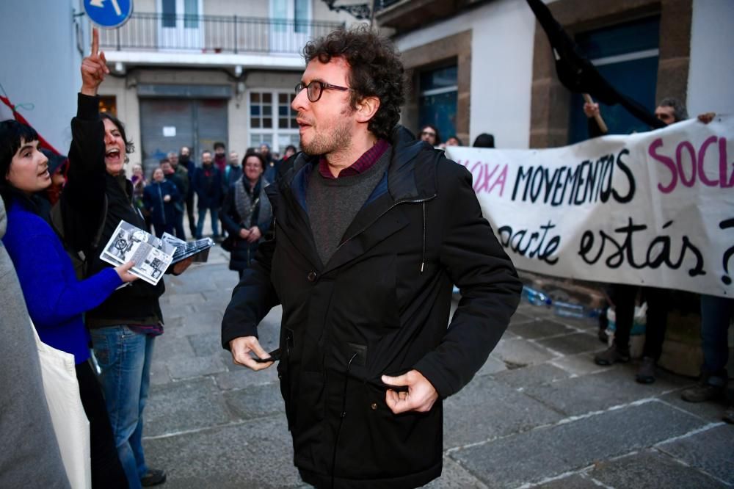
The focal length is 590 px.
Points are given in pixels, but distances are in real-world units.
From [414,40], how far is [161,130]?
12299mm

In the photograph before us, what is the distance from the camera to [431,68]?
9.17m

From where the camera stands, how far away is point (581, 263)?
4918mm

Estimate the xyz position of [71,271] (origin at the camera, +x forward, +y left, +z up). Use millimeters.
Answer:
(2281, 1135, -103)

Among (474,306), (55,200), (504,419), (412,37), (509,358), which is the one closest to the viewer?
(474,306)

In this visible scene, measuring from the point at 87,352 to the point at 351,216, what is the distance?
1271mm

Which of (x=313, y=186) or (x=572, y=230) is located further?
(x=572, y=230)

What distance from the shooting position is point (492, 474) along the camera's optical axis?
313 cm

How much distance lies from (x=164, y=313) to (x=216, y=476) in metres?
3.58

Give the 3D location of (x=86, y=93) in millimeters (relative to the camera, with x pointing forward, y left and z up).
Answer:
(2330, 1102, 592)

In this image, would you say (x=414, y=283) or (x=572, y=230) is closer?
(x=414, y=283)

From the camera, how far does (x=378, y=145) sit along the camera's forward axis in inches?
79.7

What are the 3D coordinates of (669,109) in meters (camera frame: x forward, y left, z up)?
(4.61, -2.34, 1.05)

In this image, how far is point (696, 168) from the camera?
415cm

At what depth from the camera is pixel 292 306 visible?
1.88 m

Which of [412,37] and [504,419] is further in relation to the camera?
[412,37]

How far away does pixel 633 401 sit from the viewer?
404 cm

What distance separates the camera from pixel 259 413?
3861 millimetres

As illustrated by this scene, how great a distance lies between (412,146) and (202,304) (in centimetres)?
541

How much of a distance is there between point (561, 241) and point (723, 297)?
1391 mm

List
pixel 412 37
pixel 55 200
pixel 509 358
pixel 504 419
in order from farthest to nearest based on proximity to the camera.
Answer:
pixel 412 37, pixel 509 358, pixel 504 419, pixel 55 200

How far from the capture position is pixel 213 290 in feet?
24.9

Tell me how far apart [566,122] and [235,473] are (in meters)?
5.32
